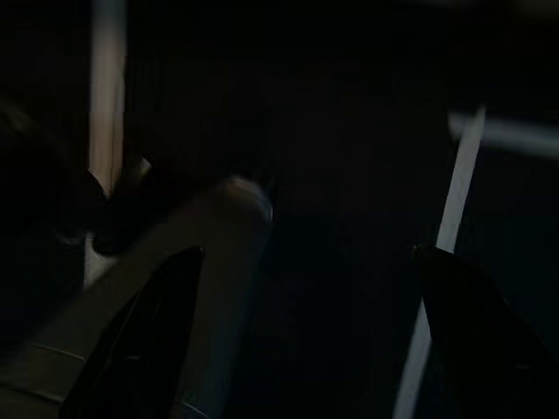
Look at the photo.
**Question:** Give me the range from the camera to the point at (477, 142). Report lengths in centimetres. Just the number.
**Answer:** 57.9

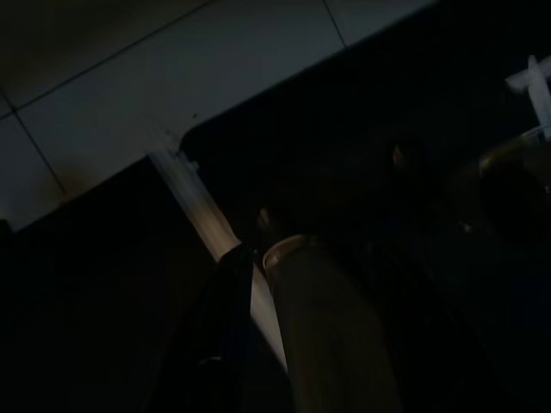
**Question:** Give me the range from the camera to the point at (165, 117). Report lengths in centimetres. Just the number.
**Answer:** 57.1

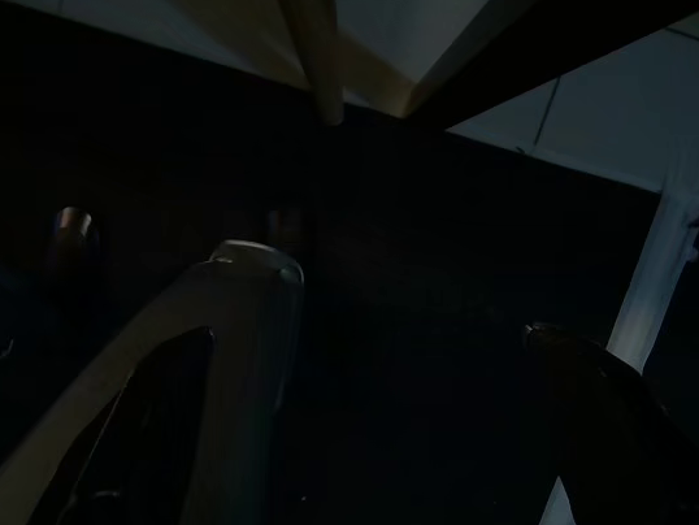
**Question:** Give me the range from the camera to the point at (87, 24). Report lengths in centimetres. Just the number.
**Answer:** 56.1

